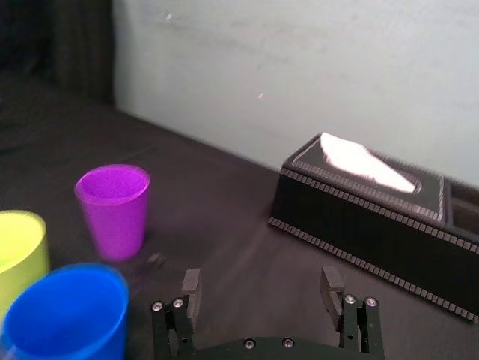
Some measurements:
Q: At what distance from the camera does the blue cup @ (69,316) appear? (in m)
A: I'd say 0.206 m.
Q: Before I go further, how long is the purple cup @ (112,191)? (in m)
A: Roughly 0.099 m.
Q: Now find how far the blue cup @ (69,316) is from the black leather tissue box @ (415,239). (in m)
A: Best guess: 0.309 m.
